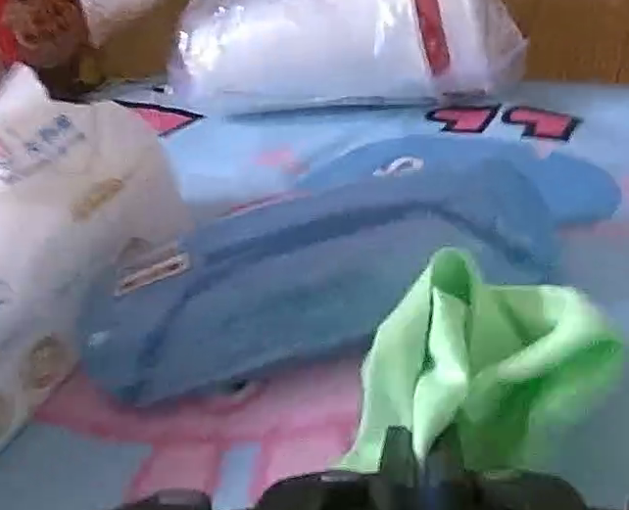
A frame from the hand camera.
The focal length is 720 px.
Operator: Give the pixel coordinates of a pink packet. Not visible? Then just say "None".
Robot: None
Operator: is there a blue garment here
(yes/no)
Robot: Yes.
